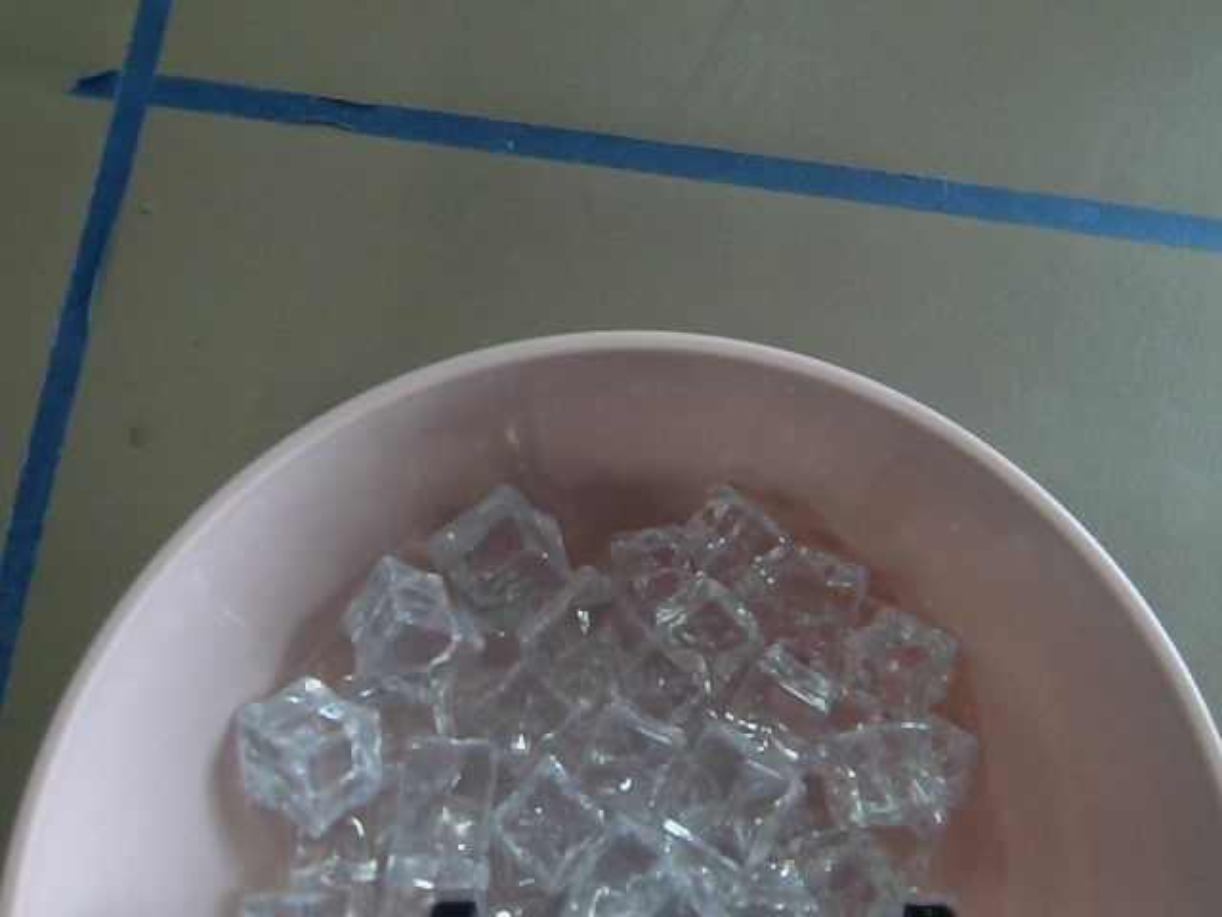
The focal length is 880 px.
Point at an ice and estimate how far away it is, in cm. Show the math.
Position in the image: (308, 744)
Endpoints: (240, 710), (376, 792)
Size in the image = sqrt((376 - 240)**2 + (792 - 710)**2) = 159 px
Actual size ~ 3.4 cm
Depth = focal length * actual size / size in the image = 880 * 3.4 / 159 = 18.8 cm
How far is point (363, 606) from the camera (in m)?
0.202
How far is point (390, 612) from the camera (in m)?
0.201
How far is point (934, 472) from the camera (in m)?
0.161
